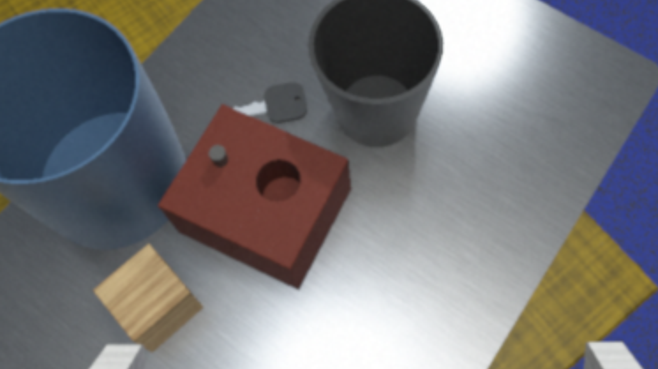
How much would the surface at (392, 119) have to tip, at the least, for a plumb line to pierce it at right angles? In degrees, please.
82
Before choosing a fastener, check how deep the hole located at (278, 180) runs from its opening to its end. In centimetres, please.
2.7
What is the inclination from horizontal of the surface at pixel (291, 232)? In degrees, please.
0
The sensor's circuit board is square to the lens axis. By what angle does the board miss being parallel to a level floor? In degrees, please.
22
